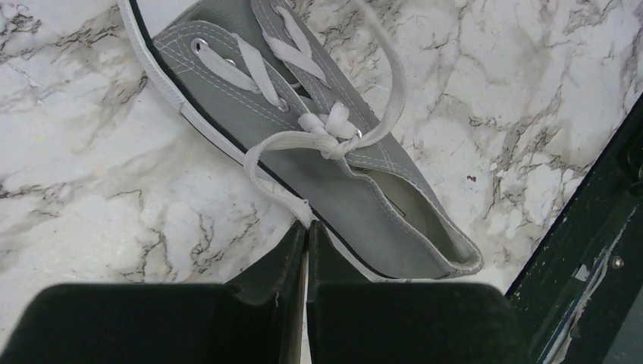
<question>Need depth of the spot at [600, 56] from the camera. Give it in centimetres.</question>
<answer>33 centimetres</answer>
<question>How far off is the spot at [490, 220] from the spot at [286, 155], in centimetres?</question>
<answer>19 centimetres</answer>
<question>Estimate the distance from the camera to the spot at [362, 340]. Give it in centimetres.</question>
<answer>3 centimetres</answer>
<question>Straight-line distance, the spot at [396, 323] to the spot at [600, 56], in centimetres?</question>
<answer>43 centimetres</answer>
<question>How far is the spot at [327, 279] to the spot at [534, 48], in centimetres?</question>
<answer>33 centimetres</answer>
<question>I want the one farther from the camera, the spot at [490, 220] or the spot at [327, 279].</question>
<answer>the spot at [490, 220]</answer>
